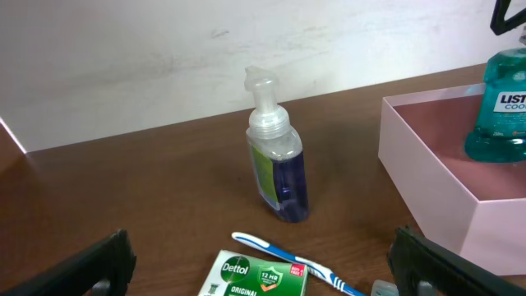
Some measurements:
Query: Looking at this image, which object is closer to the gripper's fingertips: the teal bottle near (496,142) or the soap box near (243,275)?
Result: The soap box.
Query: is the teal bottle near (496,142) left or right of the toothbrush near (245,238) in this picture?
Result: Right.
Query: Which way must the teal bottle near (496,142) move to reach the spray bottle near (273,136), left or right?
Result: Left.
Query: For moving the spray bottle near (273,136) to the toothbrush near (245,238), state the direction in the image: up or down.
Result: Down.
